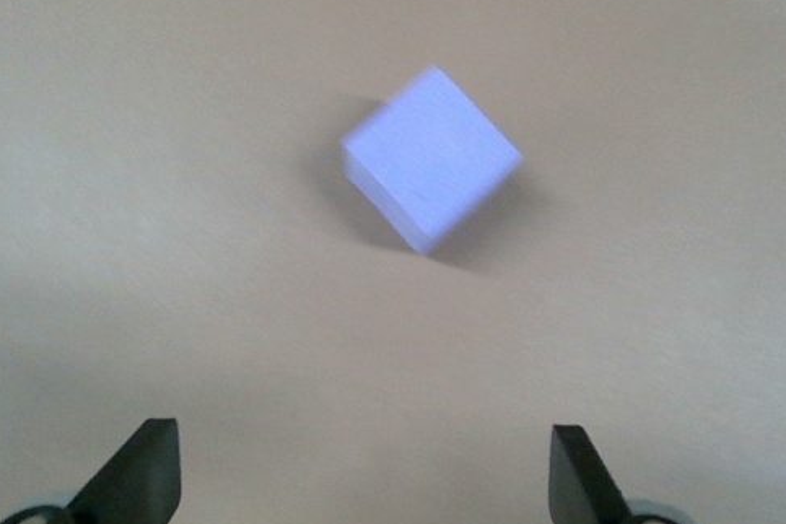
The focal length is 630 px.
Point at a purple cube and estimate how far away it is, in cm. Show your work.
Position in the image: (427, 157)
Edges: (379, 107), (474, 209)
Size in the image = sqrt((474 - 379)**2 + (209 - 107)**2) = 139 px
True size ~ 6.5 cm
Distance from the camera = focal length * true size / size in the image = 630 * 6.5 / 139 = 29.5 cm
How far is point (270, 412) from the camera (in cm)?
33.2
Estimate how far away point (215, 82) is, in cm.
36.3
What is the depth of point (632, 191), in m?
0.358
